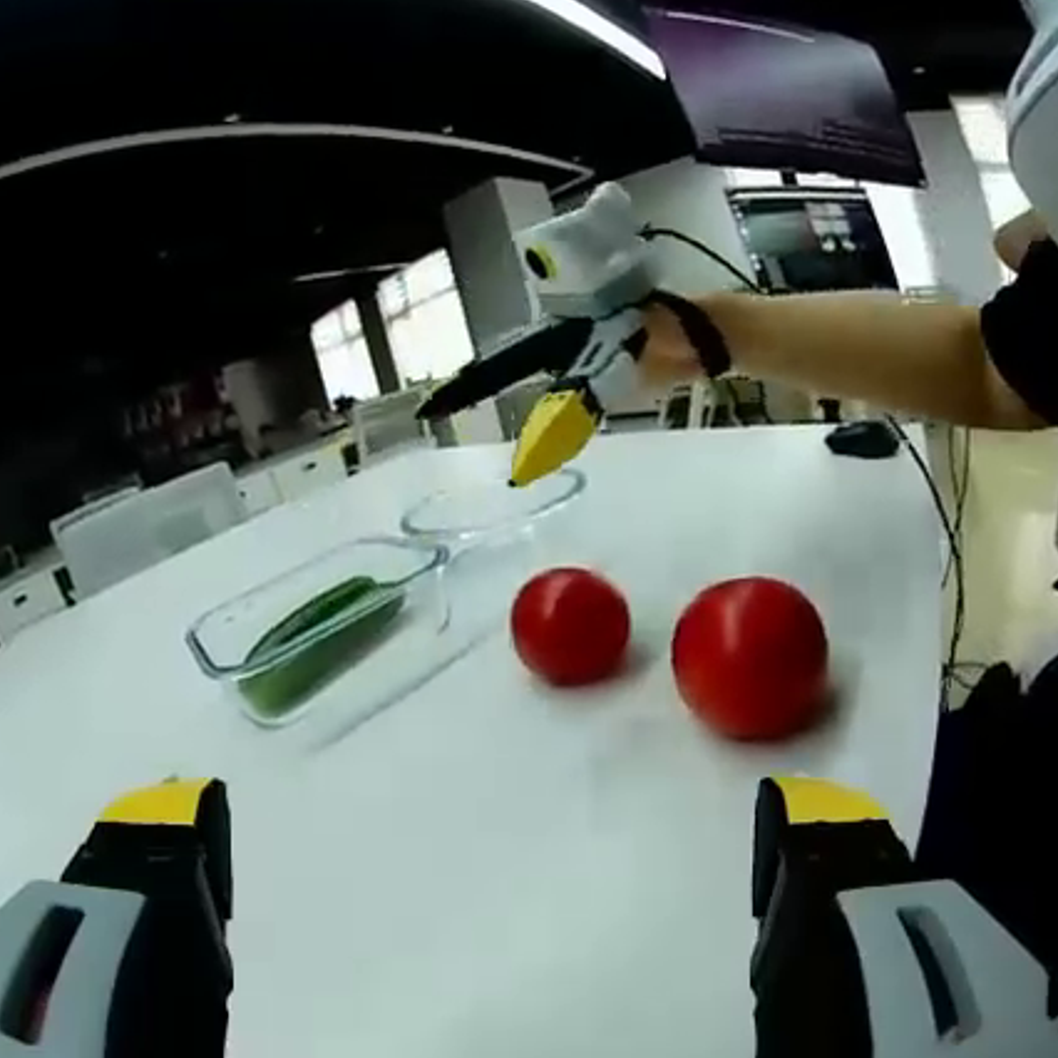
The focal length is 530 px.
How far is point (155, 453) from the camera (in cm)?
329.0
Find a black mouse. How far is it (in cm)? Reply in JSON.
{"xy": [865, 438], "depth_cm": 49.0}
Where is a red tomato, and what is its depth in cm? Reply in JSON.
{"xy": [567, 617], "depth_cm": 27.0}
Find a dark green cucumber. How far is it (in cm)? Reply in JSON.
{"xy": [281, 686], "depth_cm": 31.5}
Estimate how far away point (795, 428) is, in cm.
67.0
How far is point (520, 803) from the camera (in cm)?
21.3
